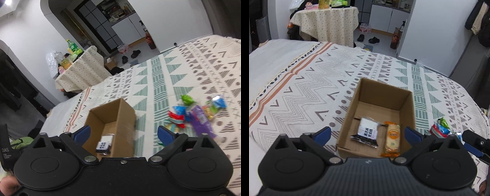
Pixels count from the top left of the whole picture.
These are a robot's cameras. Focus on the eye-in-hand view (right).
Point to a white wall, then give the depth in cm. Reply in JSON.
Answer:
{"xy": [437, 30], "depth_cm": 102.6}

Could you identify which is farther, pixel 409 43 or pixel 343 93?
pixel 409 43

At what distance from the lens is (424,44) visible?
125.0 cm

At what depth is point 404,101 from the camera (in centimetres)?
32.8

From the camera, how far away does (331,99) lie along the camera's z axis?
36.4 centimetres

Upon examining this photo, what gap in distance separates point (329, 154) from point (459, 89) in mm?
785

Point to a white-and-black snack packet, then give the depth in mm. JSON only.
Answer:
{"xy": [367, 131], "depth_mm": 269}

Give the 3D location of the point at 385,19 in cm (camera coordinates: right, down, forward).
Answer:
(39.3, -184.8, 204.5)

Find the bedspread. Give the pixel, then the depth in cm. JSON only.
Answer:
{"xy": [309, 84], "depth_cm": 39.9}

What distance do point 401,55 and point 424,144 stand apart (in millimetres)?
1643

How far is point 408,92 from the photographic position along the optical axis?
30.2 centimetres

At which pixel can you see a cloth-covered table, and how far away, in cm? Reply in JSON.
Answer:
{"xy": [327, 22], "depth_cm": 63.5}

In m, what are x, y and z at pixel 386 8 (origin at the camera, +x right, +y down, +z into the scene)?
(0.418, -2.034, 1.827)

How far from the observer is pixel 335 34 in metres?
0.752

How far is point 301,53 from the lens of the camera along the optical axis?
55.2 cm

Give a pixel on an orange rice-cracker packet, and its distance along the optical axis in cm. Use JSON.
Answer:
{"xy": [392, 138], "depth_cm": 26.9}

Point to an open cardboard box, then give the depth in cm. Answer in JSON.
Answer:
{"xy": [409, 105], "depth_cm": 29.1}

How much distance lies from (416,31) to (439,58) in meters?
0.530

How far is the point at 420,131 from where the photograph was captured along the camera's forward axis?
33.4 centimetres

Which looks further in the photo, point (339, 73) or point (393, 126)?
point (339, 73)

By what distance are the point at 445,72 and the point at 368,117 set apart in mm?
1713

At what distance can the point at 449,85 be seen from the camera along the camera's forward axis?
1.807ft

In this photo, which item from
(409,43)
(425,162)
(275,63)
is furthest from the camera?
(409,43)
